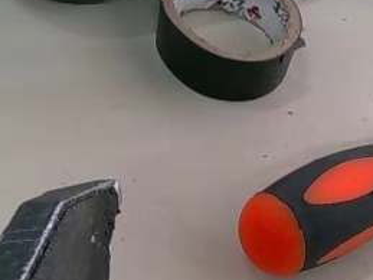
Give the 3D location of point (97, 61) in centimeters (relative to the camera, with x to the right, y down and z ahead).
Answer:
(-2.9, -2.6, 19.4)

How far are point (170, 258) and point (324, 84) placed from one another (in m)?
0.10

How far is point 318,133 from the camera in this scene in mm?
191

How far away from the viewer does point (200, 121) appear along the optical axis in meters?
0.18

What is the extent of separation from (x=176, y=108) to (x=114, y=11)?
0.05 metres

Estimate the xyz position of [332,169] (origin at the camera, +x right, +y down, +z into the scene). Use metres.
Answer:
(0.040, 0.008, 0.152)

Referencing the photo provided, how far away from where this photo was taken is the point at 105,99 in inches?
7.25

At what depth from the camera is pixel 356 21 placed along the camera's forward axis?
0.24 m

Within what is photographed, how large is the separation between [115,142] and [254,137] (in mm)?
44

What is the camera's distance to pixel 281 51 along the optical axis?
0.19 m

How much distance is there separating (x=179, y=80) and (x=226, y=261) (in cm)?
6.8

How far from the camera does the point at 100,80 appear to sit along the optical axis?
189 millimetres

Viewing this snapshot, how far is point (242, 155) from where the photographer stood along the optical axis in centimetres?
17.9

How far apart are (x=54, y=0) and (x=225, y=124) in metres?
0.08

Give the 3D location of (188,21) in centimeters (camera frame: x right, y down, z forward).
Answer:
(0.1, -4.3, 21.1)

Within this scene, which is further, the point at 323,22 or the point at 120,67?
the point at 323,22

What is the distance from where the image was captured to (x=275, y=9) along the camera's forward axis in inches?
8.18

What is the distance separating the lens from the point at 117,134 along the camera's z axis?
17.5 centimetres

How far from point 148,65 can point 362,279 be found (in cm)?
9.9

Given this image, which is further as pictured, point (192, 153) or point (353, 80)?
point (353, 80)
